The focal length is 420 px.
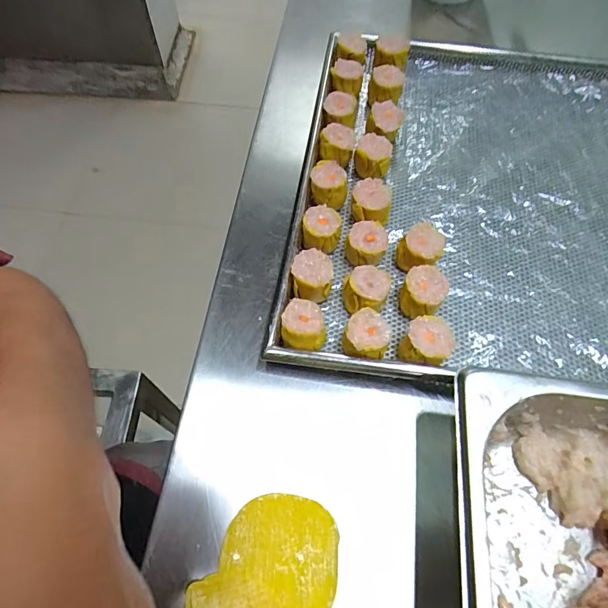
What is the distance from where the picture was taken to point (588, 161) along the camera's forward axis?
0.449 metres

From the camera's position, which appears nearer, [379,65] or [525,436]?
[525,436]

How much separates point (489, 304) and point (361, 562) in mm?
345

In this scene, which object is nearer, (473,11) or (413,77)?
(413,77)

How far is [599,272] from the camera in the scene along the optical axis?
0.384 m

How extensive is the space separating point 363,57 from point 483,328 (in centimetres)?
34.7

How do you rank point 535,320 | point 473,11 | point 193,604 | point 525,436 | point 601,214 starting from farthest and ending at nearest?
point 473,11, point 601,214, point 535,320, point 525,436, point 193,604

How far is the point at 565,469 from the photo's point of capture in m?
0.294

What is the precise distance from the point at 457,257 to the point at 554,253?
0.303 feet

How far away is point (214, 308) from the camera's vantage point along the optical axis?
0.364 m

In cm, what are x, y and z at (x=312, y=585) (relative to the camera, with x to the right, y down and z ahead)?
(0.6, 18.0, 26.9)

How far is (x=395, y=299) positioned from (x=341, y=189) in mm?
115

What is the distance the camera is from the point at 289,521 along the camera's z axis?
0.941 feet

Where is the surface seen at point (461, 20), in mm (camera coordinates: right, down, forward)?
(217, -389, 578)

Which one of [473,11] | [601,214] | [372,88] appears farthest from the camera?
[473,11]

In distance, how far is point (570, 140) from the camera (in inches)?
18.26

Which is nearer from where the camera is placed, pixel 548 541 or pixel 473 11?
pixel 548 541

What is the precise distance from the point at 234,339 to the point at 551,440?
0.253 metres

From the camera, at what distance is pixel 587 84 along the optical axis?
49.6 cm

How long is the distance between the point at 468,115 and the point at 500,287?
222 mm

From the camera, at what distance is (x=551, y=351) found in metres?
0.345

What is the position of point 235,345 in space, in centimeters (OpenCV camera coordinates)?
(-5.6, 3.4, 34.8)

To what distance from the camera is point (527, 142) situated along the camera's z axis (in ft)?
1.505
